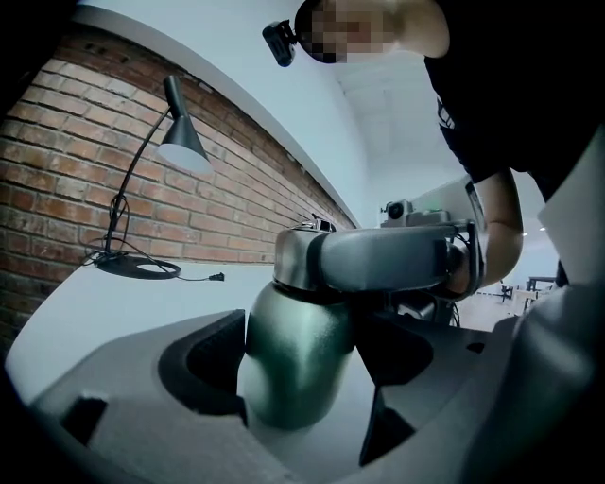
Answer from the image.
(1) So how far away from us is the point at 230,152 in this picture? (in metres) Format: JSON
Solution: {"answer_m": 0.518}
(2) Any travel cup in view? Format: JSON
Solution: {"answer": true}
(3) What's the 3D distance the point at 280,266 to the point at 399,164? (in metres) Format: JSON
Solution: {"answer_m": 3.351}
